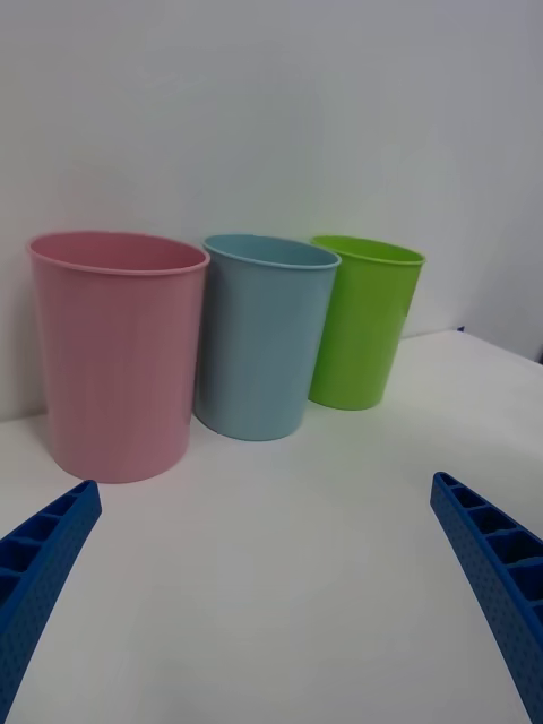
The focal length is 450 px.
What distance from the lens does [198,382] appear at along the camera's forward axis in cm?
55.9

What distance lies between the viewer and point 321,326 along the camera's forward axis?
53.5 centimetres

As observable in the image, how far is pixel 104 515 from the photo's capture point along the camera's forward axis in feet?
1.36

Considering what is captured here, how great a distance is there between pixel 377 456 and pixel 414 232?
0.46m

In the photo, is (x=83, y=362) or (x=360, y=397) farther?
(x=360, y=397)

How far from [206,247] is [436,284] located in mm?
601

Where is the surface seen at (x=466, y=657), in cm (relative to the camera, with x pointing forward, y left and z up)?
(32.7, -14.6, -21.8)

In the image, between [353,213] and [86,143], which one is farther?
[353,213]

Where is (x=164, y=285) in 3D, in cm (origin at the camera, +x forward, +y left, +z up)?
(37.5, 8.9, 6.6)

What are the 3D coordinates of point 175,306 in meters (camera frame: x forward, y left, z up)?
(0.395, 0.084, 0.052)

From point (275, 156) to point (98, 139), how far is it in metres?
0.22

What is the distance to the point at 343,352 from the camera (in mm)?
604

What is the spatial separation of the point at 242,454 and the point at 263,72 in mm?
451

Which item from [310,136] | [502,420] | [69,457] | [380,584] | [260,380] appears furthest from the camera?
[502,420]

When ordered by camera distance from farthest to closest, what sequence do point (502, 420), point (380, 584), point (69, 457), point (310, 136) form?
1. point (502, 420)
2. point (310, 136)
3. point (69, 457)
4. point (380, 584)

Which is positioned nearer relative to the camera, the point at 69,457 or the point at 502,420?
the point at 69,457

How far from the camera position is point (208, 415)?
558 mm

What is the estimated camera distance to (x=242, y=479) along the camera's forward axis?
484 millimetres

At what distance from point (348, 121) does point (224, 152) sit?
8.07 inches

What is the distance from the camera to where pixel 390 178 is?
712mm

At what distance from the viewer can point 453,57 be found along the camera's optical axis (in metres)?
0.68

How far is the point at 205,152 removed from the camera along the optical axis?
1.704ft

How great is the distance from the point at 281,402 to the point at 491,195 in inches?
27.11
